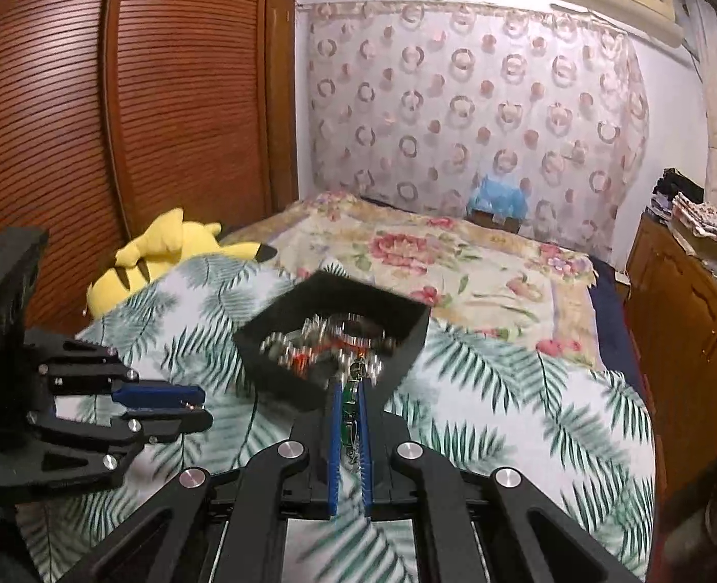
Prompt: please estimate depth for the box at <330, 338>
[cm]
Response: Maybe 28.5 centimetres.

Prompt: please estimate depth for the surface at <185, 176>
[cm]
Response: Maybe 97.1 centimetres.

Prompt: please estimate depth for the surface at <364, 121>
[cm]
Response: Maybe 196.5 centimetres.

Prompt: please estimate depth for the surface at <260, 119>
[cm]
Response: Maybe 120.5 centimetres.

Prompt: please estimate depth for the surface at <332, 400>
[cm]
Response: Maybe 10.3 centimetres.

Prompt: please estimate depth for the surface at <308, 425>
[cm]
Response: Maybe 9.2 centimetres.

